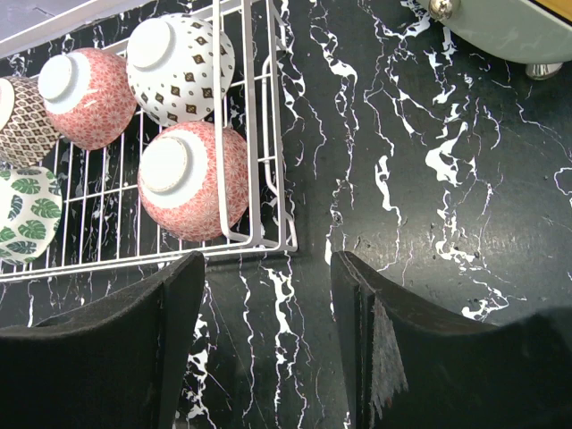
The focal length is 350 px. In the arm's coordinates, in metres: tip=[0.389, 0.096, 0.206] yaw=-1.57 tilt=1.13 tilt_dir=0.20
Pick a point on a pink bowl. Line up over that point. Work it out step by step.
Pink bowl: at (192, 178)
Spot straight below the gripper: (353, 276)
Gap right in the picture ≈ -0.109 m
Gap up in the picture ≈ 0.077 m
Picture right, in the arm's axes = (cos(yaw), sin(yaw)) = (cos(-1.57), sin(-1.57)) = (0.001, -1.000)
Picture up, in the arm's axes = (-sin(yaw), cos(yaw)) = (1.000, 0.001)
Move = gap right × picture right + gap up × picture up = -0.109 × (0.001, -1.000) + 0.077 × (1.000, 0.001) = (0.077, 0.109) m
Target = tip + move = (0.389, 0.096) + (0.077, 0.109) = (0.466, 0.205) m
Distance to move = √(0.077² + 0.109²) = 0.133 m
Lined up to begin with (within 0.02 m)? 0.133 ≥ 0.02, so no
